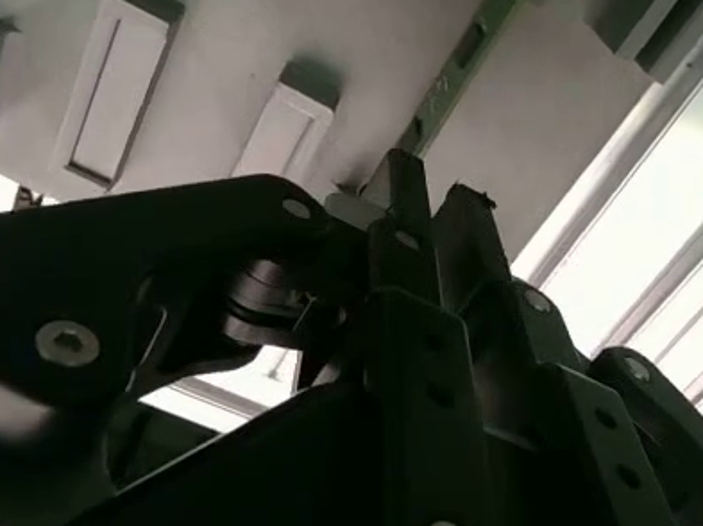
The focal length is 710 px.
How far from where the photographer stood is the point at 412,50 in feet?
0.620

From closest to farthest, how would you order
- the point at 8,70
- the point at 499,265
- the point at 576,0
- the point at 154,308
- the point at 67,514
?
the point at 67,514 → the point at 154,308 → the point at 499,265 → the point at 576,0 → the point at 8,70

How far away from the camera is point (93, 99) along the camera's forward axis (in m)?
0.194

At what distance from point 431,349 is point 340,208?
4.8cm

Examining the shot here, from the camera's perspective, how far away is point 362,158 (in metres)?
0.207

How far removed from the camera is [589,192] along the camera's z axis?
8.51 inches

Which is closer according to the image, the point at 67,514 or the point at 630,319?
the point at 67,514

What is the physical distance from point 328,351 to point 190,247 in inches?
1.24

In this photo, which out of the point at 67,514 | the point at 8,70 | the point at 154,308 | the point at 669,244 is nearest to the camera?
the point at 67,514

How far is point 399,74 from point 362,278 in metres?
0.093

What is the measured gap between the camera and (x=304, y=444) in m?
0.080

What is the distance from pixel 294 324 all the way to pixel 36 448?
1.96 inches

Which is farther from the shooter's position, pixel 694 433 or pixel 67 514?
pixel 694 433

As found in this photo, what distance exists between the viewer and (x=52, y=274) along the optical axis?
81mm

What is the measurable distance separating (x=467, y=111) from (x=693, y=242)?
0.089 m

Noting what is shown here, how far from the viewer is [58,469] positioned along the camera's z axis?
7.2 centimetres

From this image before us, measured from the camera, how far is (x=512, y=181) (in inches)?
8.20

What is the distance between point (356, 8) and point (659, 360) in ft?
0.533

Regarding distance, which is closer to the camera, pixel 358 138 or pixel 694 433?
pixel 694 433

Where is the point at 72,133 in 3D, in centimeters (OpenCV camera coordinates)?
(-7.8, -3.6, 19.9)

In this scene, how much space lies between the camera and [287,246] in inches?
4.28

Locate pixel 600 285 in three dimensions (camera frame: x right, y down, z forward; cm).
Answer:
(8.3, 0.7, 23.5)

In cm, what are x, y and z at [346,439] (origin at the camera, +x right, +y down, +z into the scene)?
(-0.1, 2.1, 8.4)
